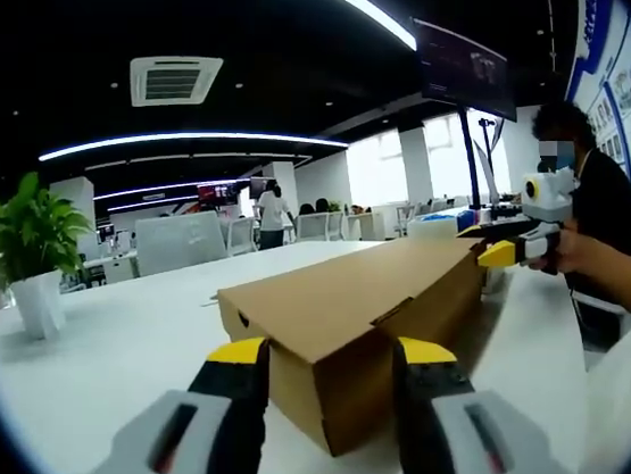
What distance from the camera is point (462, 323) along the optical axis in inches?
8.84

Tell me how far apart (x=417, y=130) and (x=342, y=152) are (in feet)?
6.725

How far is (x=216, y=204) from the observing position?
3.380 meters

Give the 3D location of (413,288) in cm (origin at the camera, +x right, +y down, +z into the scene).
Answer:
(7.0, 3.7, 15.8)

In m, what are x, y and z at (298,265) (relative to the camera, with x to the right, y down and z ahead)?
(-0.053, 0.087, 0.733)

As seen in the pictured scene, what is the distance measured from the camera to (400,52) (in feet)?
7.439

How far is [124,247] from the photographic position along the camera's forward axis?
3.640m

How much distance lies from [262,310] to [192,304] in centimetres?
38.7

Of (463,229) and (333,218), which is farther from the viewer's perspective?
(333,218)

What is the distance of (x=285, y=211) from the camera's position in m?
3.640

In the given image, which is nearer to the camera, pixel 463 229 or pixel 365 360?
pixel 365 360

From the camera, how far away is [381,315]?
0.126 meters

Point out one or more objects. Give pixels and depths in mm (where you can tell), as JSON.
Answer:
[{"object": "potted plant", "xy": [26, 252]}, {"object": "closed cardboard shoe box", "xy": [345, 314], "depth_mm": 132}]

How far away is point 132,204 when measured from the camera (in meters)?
4.751

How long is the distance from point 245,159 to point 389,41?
4543 millimetres

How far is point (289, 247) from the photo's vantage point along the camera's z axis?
1166mm

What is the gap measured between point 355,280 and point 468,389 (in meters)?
0.135

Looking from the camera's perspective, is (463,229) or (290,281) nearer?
(290,281)
